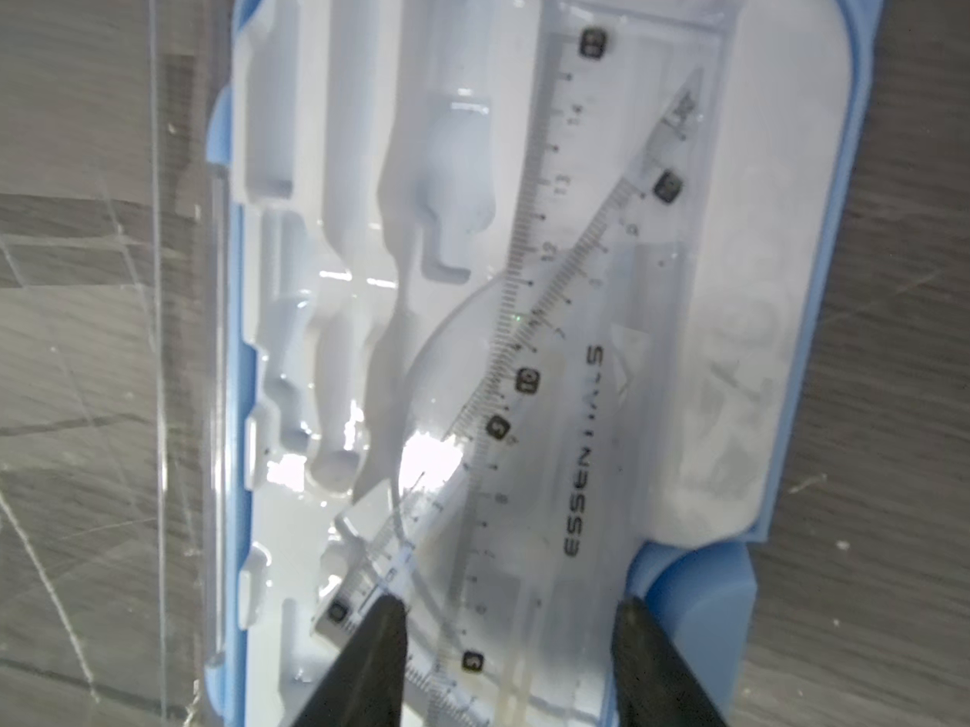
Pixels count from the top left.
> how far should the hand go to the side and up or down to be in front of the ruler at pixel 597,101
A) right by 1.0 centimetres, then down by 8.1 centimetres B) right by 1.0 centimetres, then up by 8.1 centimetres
B
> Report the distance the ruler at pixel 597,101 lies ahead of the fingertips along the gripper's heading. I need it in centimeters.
2.2 centimetres
